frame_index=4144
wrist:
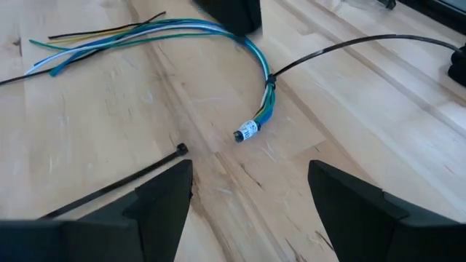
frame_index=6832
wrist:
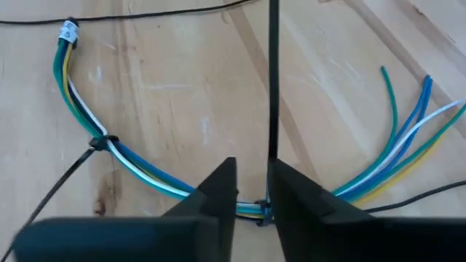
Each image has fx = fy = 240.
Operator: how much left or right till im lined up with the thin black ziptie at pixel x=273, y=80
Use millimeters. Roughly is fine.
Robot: right 22 millimeters
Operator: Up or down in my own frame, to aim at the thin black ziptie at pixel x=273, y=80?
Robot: up
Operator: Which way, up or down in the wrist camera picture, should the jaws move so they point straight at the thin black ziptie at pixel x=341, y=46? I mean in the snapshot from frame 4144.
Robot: up
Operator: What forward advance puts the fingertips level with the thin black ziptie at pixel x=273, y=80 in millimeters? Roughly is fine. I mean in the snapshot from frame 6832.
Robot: about 90 millimeters
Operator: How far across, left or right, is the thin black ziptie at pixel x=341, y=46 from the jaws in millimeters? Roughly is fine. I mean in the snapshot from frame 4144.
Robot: right 128 millimeters
